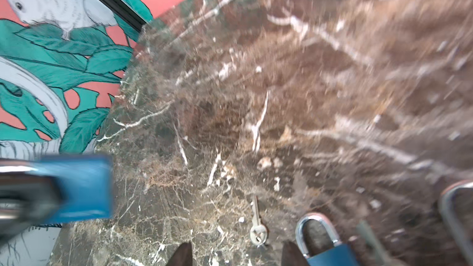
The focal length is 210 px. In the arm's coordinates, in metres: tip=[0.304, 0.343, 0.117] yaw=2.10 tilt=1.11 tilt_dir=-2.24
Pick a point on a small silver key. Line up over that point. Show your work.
Small silver key: at (257, 224)
Where the gripper would land: (309, 256)
Gap right in the image ≈ -0.044 m
Gap up in the image ≈ 0.027 m
Image right, in the arm's axes = (cos(yaw), sin(yaw)) = (cos(2.10), sin(2.10)) = (-0.505, 0.863)
Image up, in the arm's axes = (-sin(yaw), cos(yaw)) = (-0.863, -0.505)
Move = gap right × image right + gap up × image up = -0.044 × (-0.505, 0.863) + 0.027 × (-0.863, -0.505) = (-0.001, -0.052) m
Target = tip + move = (0.304, 0.343) + (-0.001, -0.052) = (0.303, 0.291) m
Length of the move = √((-0.001)² + (-0.052)²) = 0.052 m
Already lined up (within 0.02 m)? 0.052 ≥ 0.02, so no
